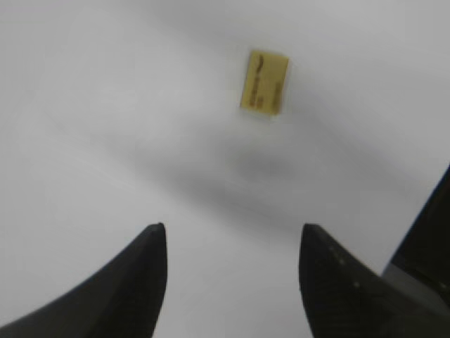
To grasp the yellow eraser seen at <268, 67>, what opening width is needed, in m?
Around 0.020 m.
Guess the length of the yellow eraser seen at <268, 67>. Use m.
Around 0.031 m.
How far away from the viewer does the yellow eraser seen at <268, 67> sit, in m?
Around 0.186 m.
